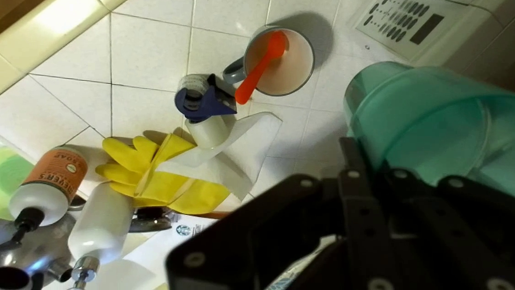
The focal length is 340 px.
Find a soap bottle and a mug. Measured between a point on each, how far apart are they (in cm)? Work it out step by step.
Soap bottle: pixel (102, 225), depth ~ 50.5 cm
Mug: pixel (289, 70), depth ~ 50.1 cm
Difference in the image plane ~ 36.4 cm
Depth difference = 50.5 - 50.1 = 0.4 cm
Straight-line distance = sqrt(difference in the image plane**2 + depth difference**2) = sqrt(36.4**2 + 0.4**2) = 36.4 cm
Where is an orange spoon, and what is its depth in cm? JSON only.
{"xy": [277, 41], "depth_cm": 50.5}
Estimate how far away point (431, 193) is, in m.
0.119
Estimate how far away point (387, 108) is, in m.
0.153
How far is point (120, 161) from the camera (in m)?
0.544
